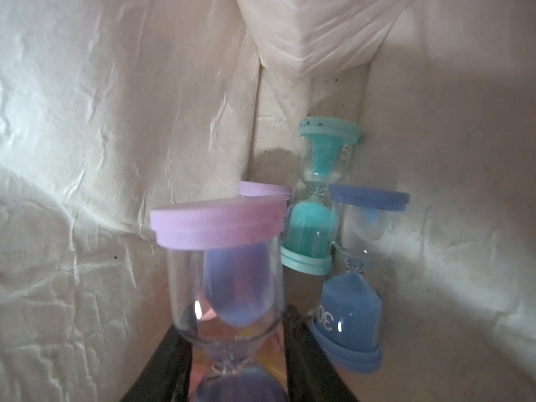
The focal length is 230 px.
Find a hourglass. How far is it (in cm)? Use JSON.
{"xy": [218, 236], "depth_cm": 6.1}
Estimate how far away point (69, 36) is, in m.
0.067
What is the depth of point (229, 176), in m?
0.186
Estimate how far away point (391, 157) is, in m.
0.152
